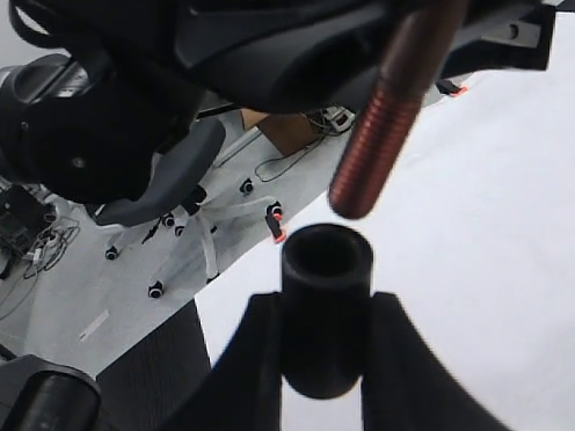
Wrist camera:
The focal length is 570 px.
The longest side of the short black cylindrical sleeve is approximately 3.3 cm.
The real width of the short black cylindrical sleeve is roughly 1.6 cm.
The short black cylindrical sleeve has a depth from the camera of 10.0 cm.
